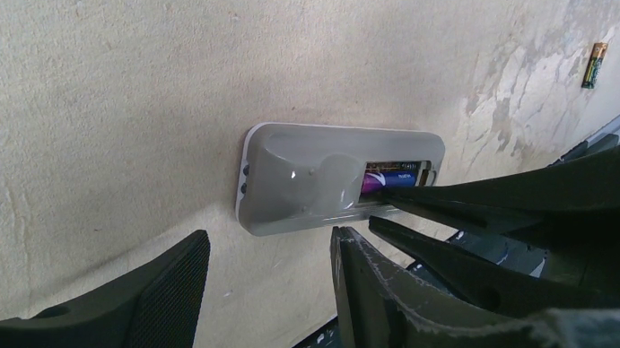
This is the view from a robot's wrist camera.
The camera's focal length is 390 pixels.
Q: A curtain is raised over the photo from its bottom edge. Which of the remote control or the loose battery at (595, 65) gets covered first?
A: the remote control
Q: If the items were listed from top to bottom as they appear in the image, would the remote control come before the loose battery at (595, 65)?
A: no
Q: If the robot pushed the loose battery at (595, 65) sideways toward the remote control, would it push to the right or left, as seen by the camera?
A: left
Q: In the picture, is moving to the loose battery at (595, 65) from the centre a move away from or towards the left edge?
A: away from
Q: Suppose both were swapped for identical balls at the same spots. Which ball would appear larger, the remote control or the loose battery at (595, 65)?
A: the remote control
